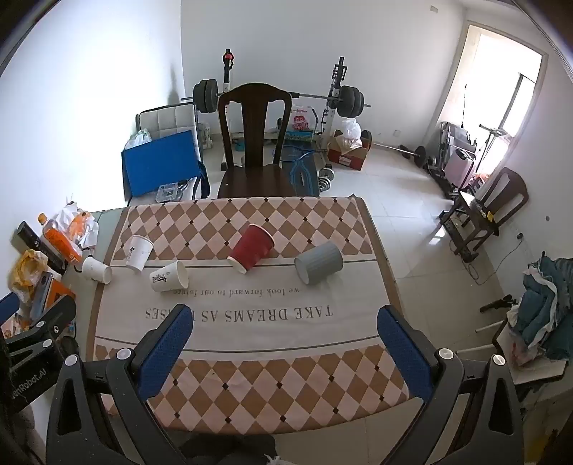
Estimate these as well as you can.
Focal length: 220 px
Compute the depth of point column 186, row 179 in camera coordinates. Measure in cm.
Approximately 114.7 centimeters.
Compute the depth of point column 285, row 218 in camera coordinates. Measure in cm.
Approximately 68.1 centimeters.
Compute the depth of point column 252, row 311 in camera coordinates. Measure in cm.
Approximately 50.8 centimeters.
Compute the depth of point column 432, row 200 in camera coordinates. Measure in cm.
Approximately 200.1 centimeters.
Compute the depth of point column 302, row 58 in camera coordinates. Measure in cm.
Approximately 152.1 centimeters.
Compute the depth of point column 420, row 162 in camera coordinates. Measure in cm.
Approximately 233.1 centimeters.
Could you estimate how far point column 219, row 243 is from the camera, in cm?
Approximately 60.8 centimeters.
